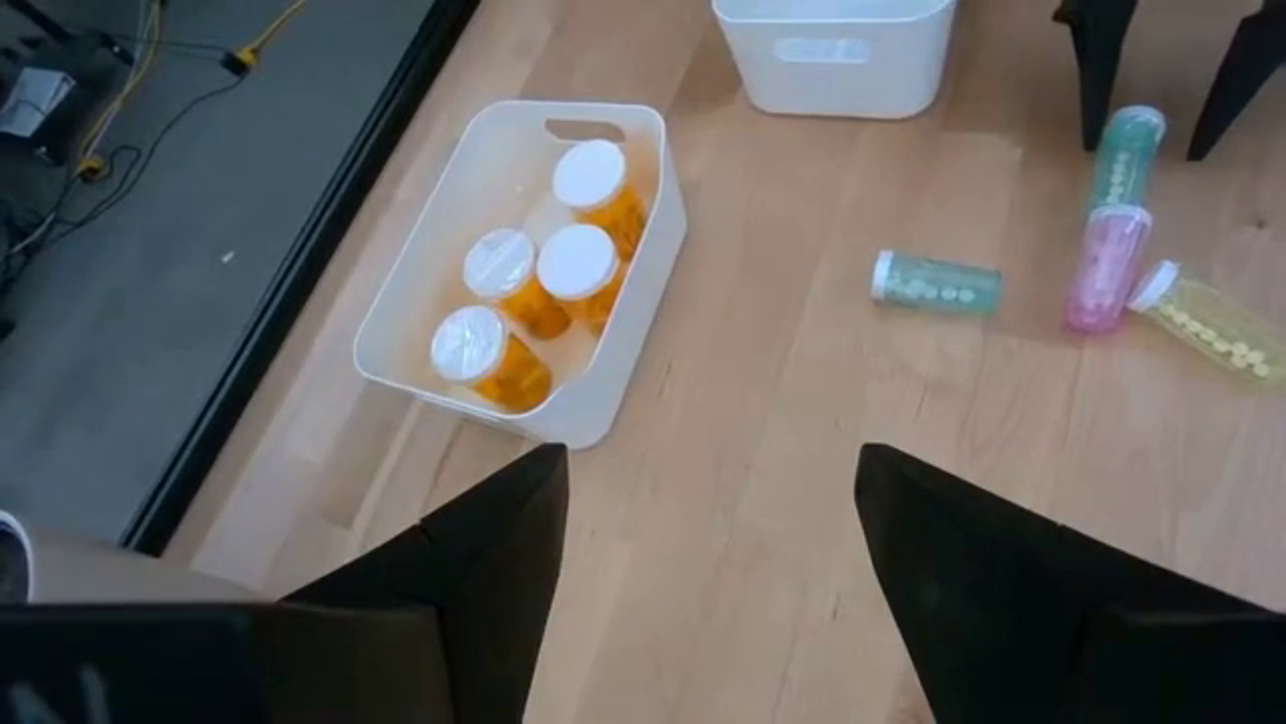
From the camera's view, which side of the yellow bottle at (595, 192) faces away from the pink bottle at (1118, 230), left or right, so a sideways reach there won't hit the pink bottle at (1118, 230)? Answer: left
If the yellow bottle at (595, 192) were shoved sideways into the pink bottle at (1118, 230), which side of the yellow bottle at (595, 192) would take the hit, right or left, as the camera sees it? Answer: right
